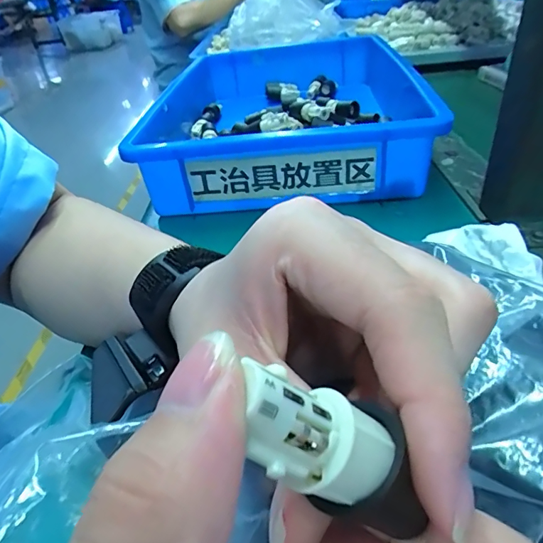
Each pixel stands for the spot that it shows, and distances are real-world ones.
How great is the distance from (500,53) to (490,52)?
35 millimetres

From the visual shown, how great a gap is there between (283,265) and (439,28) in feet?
2.96

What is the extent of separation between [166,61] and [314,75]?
28.74 inches

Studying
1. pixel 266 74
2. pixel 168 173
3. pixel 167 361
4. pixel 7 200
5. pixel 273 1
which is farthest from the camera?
pixel 273 1

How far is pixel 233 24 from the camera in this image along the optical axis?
3.437 ft

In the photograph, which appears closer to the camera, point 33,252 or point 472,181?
point 33,252

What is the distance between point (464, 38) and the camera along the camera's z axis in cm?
88.5

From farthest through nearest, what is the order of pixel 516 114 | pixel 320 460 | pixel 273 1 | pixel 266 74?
1. pixel 273 1
2. pixel 266 74
3. pixel 516 114
4. pixel 320 460

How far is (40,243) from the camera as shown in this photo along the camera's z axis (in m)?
0.28

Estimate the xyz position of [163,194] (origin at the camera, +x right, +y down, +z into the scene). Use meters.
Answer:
(-0.101, -0.072, 0.402)

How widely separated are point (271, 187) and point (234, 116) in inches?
11.73

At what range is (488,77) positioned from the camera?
72.5 cm

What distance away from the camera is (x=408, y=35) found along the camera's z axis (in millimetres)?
843

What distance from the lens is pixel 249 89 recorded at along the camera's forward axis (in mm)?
701

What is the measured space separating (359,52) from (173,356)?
62.3 centimetres

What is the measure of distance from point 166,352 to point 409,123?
0.28m

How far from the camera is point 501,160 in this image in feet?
1.75

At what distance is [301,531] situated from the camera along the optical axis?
0.09 metres

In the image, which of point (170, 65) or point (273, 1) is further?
point (170, 65)

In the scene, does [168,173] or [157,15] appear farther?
[157,15]

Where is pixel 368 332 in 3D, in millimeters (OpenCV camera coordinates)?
(22, 14, 99)

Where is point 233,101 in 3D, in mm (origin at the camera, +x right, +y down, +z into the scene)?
(-61, -272, 691)

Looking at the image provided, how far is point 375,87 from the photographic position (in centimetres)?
64.3
